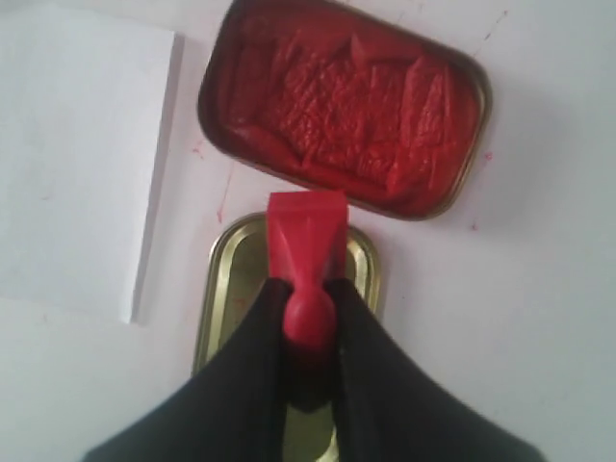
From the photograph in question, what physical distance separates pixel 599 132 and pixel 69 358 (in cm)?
29.5

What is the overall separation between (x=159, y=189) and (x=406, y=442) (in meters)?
0.203

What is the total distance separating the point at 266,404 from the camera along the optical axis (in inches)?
3.26

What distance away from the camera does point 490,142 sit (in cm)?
24.9

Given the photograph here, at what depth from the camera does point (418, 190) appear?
232mm

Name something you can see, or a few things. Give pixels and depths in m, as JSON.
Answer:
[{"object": "open ink tin", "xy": [346, 107], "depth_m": 0.235}, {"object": "gold lid", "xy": [223, 279], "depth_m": 0.237}, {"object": "white paper", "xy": [78, 155], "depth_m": 0.235}, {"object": "red stamp", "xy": [306, 226], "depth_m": 0.116}]

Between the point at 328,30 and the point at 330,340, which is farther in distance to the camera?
the point at 328,30

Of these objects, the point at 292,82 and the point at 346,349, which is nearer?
the point at 346,349

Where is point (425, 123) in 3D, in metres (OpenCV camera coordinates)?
(0.059, -0.043, 0.235)

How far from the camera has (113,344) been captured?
23.6 cm

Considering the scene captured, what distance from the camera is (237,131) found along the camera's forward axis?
0.742 feet

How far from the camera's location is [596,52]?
0.832ft

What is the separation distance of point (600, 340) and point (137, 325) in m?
0.240

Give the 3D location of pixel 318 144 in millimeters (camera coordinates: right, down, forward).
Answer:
(6, -33, 234)

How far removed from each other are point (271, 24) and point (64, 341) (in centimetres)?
18.4

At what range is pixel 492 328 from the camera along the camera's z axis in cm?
24.9

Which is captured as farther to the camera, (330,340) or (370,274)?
(370,274)

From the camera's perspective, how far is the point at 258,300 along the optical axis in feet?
0.358
